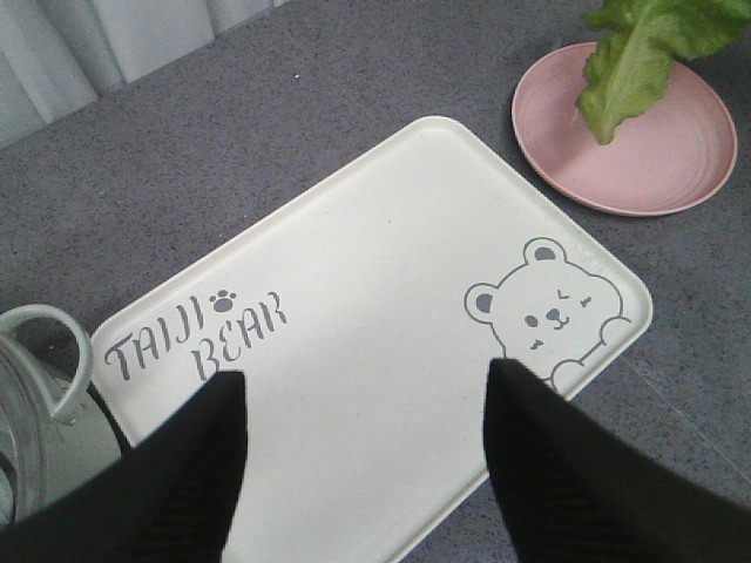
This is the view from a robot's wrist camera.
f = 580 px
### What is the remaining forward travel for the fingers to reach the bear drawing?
12.2 inches

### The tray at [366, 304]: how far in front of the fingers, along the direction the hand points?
12.5 inches

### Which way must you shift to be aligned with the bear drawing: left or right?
Right

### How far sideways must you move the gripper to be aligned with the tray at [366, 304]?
0.3 inches right

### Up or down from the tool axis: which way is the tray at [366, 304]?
Down

